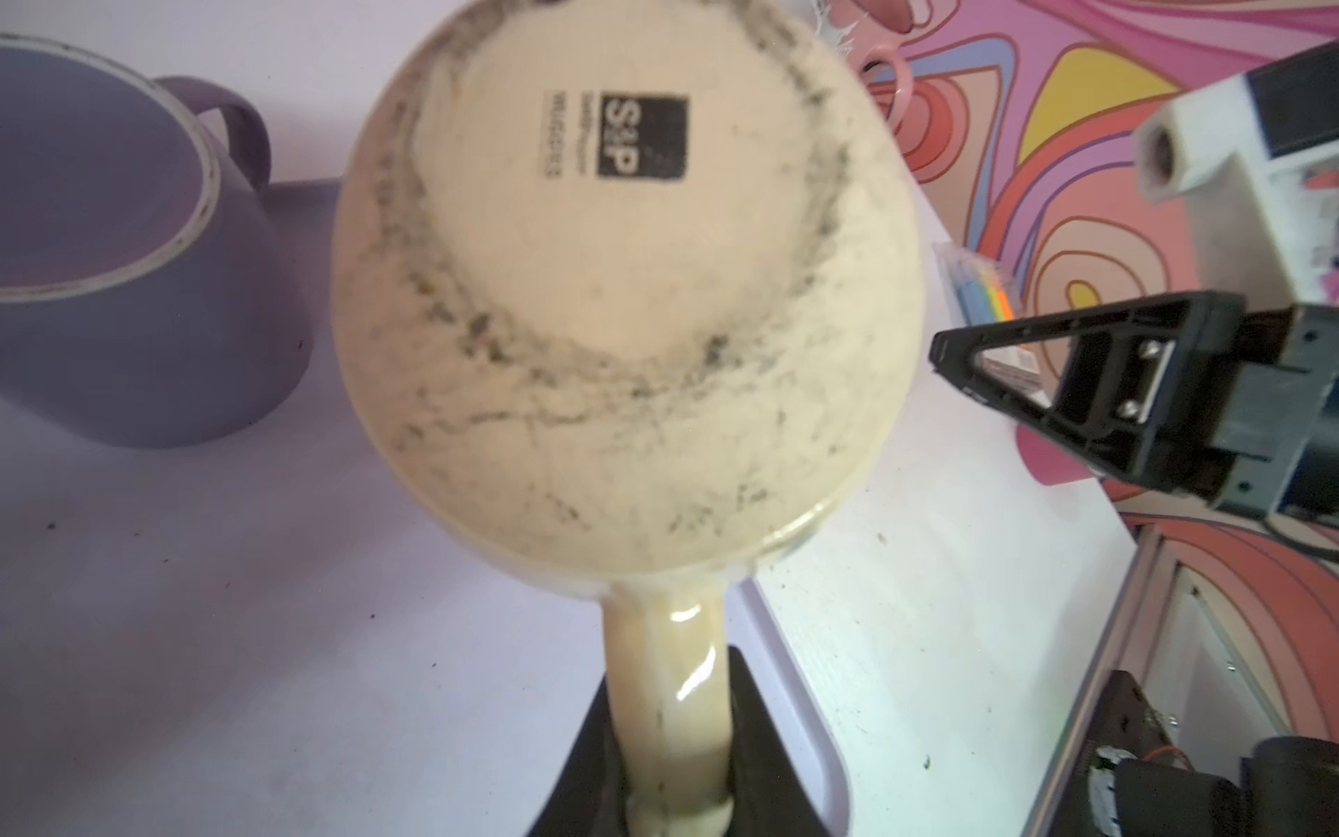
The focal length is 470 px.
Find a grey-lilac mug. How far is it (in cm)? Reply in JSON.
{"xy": [155, 323], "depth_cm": 12.6}
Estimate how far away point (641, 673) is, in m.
0.063
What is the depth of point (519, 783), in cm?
18.7
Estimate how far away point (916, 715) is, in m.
0.287
